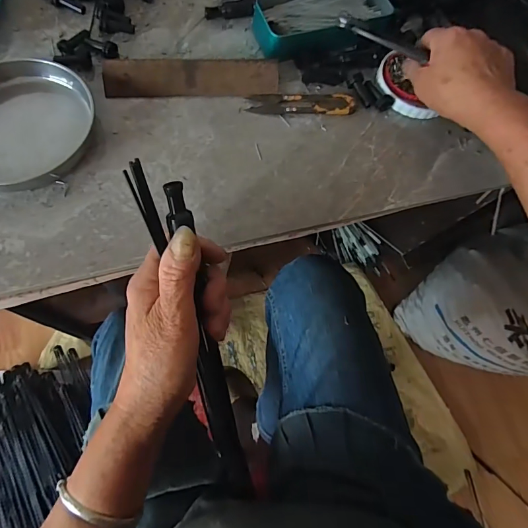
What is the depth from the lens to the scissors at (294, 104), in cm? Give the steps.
Edge pixels: (246, 107), (358, 106)
Physical size parallel to the image plane ≈ 11.8 cm
Apparent size = √((358 − 246)² + (107 − 106)²) = 112 px
Focal length ≈ 390 px
Distance = focal length × physical size ÷ apparent size = 390 × 11.8 ÷ 112 = 41.1 cm
